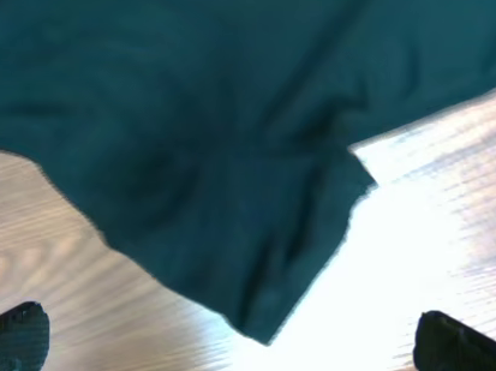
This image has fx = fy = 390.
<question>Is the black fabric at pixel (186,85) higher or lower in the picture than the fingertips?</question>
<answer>Higher.</answer>
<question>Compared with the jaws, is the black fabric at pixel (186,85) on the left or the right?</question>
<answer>Left.</answer>
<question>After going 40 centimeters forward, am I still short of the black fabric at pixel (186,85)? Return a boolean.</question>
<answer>False</answer>
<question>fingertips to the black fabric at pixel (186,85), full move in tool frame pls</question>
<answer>Left: 2.8 centimeters, then up: 2.3 centimeters, then forward: 16.9 centimeters.</answer>
